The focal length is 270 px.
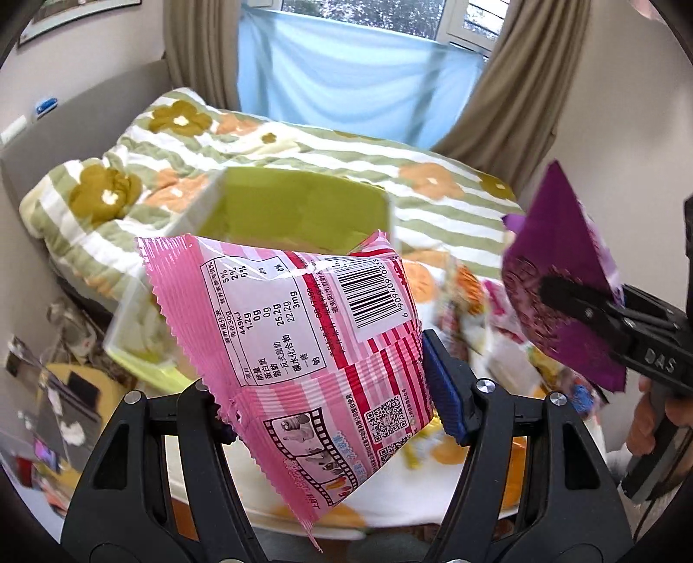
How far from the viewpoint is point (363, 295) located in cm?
8.7

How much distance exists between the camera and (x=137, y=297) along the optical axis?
0.20 meters

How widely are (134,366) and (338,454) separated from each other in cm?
19.8

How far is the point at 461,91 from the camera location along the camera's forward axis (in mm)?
1153

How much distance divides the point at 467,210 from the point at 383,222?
0.74 m

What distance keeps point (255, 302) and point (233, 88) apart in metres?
1.60

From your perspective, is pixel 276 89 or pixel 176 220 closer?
pixel 176 220

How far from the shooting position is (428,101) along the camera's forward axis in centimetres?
123.3

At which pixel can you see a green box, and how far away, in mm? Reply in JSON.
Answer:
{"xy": [299, 212], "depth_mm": 394}

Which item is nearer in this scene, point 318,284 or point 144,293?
point 318,284

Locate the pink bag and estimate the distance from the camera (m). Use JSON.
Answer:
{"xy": [303, 337], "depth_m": 0.075}

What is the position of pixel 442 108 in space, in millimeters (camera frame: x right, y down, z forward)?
(538, -904, 1253)

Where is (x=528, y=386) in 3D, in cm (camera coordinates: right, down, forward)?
(27.3, 18.1, 30.5)

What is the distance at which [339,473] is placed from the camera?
0.07 meters

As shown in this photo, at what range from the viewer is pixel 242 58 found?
3.479 ft

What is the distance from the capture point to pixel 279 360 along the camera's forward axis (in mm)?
70

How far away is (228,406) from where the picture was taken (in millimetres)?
62

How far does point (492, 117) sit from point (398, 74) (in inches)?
21.44

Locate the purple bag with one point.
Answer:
(558,276)

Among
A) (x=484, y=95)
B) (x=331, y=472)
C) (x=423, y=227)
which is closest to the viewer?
(x=331, y=472)
